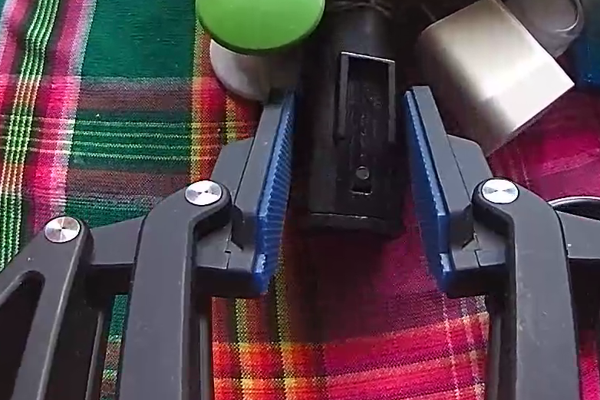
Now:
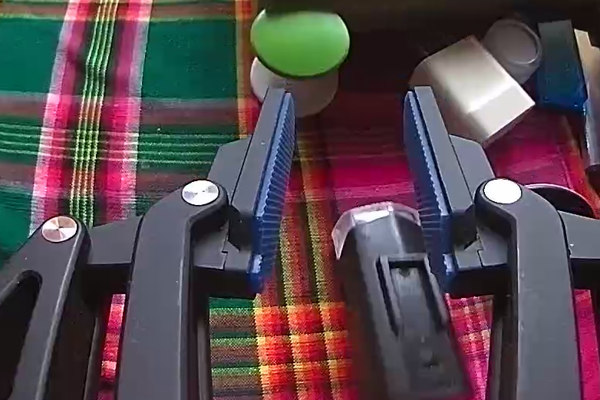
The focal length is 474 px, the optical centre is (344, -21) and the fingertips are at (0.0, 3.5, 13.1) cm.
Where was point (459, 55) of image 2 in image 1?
[476, 21]
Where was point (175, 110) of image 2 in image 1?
[118, 91]
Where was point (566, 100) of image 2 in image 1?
out of view
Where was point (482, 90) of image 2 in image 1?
[504, 68]
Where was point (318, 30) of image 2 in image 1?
out of view
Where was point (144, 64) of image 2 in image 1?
[89, 35]
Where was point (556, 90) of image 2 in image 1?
out of view
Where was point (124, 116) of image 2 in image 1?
[61, 98]
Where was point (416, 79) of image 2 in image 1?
[419, 51]
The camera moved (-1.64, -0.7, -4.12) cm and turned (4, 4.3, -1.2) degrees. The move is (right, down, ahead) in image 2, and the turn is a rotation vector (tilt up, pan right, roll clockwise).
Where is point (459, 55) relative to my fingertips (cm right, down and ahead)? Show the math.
Same point in image 1: (476, 21)
Lens distortion: small
Without the rotation = (476, 21) rotated by (-4, -4.3, 1.2) degrees = (438, 56)
Shift in x = 438 - 459 = -21 px
Pixels from centre = 438 - 344 = 94 px
Depth = (focal length · move right - pixels from centre · move ahead) / shift = (474 · (-1.64) - 94 · (-4.12)) / (-21) = (-777.36 - (-387.28)) / (-21) = -390.08 / (-21) = 18.6 cm
Right of the camera ≈ 4.7 cm
Down from the camera ≈ 3.1 cm
From the fingertips = (right, down, depth) - fingertips = (4.7, 3.1, 18.6) - (0.0, 3.5, 13.1) = (4.7, -0.4, 5.5) cm
Between the fingers? no
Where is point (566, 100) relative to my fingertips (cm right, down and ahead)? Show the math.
Same point in image 1: out of view, so can't triangulate
Depth ≈ 18.3 cm
Right of the camera ≈ 9.5 cm
Down from the camera ≈ 5.2 cm
From the fingertips = (right, down, depth) - fingertips = (9.5, 5.2, 18.3) - (0.0, 3.5, 13.1) = (9.5, 1.7, 5.2) cm
Between the fingers? no
